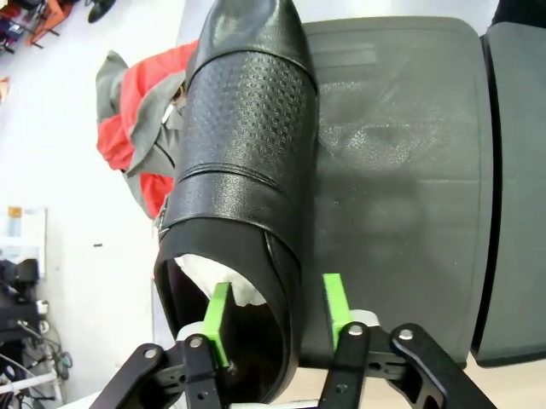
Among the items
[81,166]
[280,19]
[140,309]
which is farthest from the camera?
[81,166]

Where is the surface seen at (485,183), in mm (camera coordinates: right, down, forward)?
(137, -17, 168)

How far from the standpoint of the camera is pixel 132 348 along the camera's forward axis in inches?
58.15

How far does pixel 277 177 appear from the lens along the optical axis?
0.137 meters

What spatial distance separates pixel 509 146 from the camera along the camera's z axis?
0.159 metres

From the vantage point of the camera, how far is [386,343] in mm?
98

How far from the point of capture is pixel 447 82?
0.165 metres

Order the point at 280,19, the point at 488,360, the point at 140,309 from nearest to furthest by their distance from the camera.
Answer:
the point at 280,19 < the point at 488,360 < the point at 140,309

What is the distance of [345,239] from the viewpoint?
0.206 meters

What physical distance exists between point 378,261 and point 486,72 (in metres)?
0.154

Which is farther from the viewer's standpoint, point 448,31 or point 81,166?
point 81,166

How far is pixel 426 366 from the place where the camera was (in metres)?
0.081

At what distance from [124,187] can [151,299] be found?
0.635 meters

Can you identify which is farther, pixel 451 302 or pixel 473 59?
pixel 451 302

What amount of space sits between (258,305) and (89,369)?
2124mm

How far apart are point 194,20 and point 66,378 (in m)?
2.617

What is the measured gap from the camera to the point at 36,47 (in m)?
2.256

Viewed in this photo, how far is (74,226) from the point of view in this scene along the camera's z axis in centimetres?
171.8

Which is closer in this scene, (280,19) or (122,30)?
(280,19)

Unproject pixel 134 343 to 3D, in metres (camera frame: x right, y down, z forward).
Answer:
(-0.769, 0.741, 1.477)

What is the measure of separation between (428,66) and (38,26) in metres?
3.634

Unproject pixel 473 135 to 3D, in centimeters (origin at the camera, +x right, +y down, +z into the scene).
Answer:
(12.7, -4.8, 16.6)

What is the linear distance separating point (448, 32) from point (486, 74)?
4.0 centimetres
